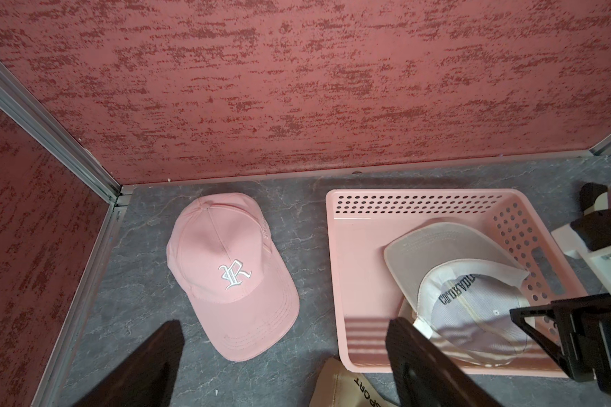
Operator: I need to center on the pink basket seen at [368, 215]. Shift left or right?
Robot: Right, that's it.
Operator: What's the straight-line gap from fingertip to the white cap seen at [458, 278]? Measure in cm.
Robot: Estimated at 43.7 centimeters.
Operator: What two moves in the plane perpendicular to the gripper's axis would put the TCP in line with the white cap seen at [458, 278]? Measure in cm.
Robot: The alignment correction needed for the white cap seen at [458, 278] in the end effector's frame is 30.1 centimeters to the right and 20.9 centimeters down.
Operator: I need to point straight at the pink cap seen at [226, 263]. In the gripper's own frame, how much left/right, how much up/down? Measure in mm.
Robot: To line the gripper up with the pink cap seen at [226, 263] in its own frame, it should move 87 millimeters to the left and 150 millimeters down.
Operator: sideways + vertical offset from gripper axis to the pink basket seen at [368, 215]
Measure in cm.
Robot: Move 16.9 centimeters to the right and 15.4 centimeters down.
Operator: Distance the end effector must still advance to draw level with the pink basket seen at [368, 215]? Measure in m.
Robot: 0.341 meters in the pointing direction.
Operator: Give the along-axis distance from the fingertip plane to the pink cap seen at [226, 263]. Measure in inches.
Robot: 8.1 inches along the approach axis.
